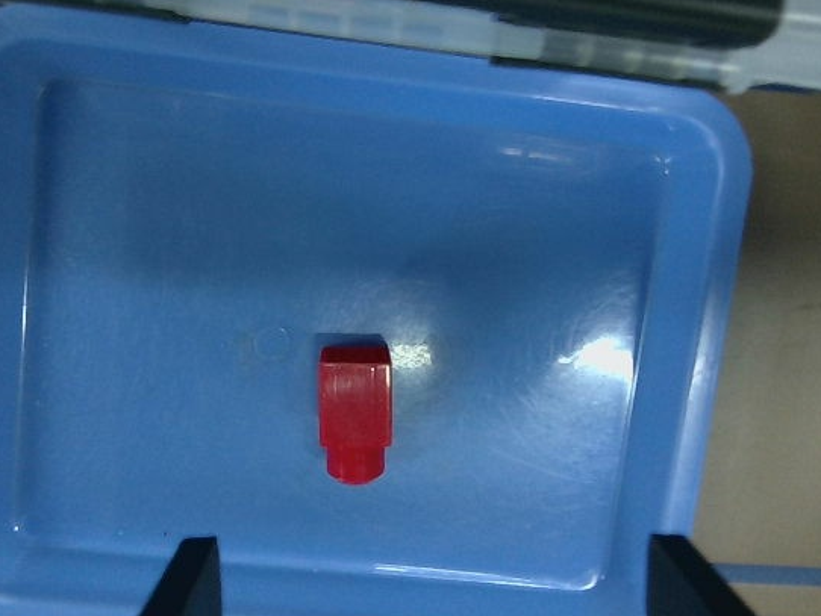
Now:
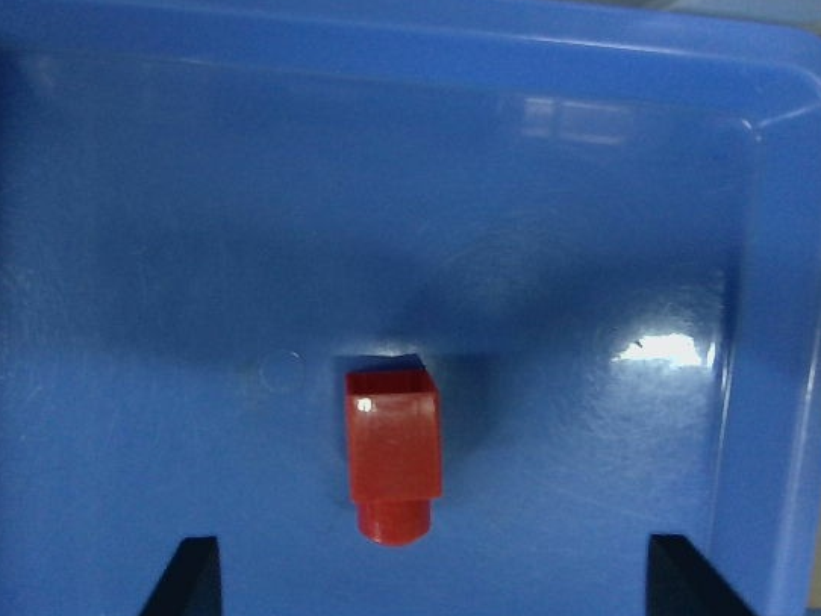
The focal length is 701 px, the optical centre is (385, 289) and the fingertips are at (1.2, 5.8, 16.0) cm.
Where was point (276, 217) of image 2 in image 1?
[274, 219]
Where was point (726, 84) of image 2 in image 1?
[641, 128]
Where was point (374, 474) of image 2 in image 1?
[339, 425]
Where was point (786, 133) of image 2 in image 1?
[686, 169]
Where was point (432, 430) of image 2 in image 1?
[385, 392]
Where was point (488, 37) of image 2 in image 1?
[454, 88]
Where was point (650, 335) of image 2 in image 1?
[573, 328]
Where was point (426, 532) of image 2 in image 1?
[380, 475]
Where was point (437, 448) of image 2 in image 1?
[389, 406]
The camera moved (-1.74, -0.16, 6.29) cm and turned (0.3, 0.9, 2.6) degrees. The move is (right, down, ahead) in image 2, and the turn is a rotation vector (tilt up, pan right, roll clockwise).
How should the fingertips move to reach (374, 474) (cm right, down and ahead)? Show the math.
Same point in image 1: (339, 425)
Lens distortion: small
Corrected for the turn = (339, 425) rotated by (-0.3, -0.9, -2.6) degrees = (334, 431)
Parallax in y = 431 − 474 = -43 px
Pixels from centre = 431 − 289 = 142 px
Depth = (focal length × move down − pixels from centre × move ahead) / parallax = (701 × (-0.16) − 142 × 6.29) / (-43) = (-112.16 − 893.18) / (-43) = -1005.34 / (-43) = 23.4 cm
Right of the camera = (x − centre x) × depth / focal length = (374 − 385) × 23.4 / 701 = -0.4 cm
Down from the camera = (y − centre y) × depth / focal length = (474 − 289) × 23.4 / 701 = 6.2 cm
Offset = (right, down, depth) − fingertips = (-0.4, 6.2, 23.4) − (1.2, 5.8, 16.0) = (-1.6, 0.4, 7.4) cm
Would closing now pinch that exact spot? no
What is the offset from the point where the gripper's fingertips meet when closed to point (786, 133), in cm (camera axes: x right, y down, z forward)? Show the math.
Same point in image 1: (686, 169)
Lens distortion: small
Corrected for the turn = (686, 169) rotated by (-0.3, -0.9, -2.6) degrees = (667, 160)
Parallax in x = 667 − 786 = -119 px
Pixels from centre = 667 − 385 = 282 px
Depth = (focal length × move right − pixels from centre × move ahead) / parallax = (701 × (-1.74) − 282 × 6.29) / (-119) = (-1219.74 − 1773.78) / (-119) = -2993.52 / (-119) = 25.2 cm
Right of the camera = (x − centre x) × depth / focal length = (786 − 385) × 25.2 / 701 = 14.4 cm
Down from the camera = (y − centre y) × depth / focal length = (133 − 289) × 25.2 / 701 = -5.6 cm
Offset = (right, down, depth) − fingertips = (14.4, -5.6, 25.2) − (1.2, 5.8, 16.0) = (13.2, -11.4, 9.2) cm
Would closing now pinch that exact spot? no
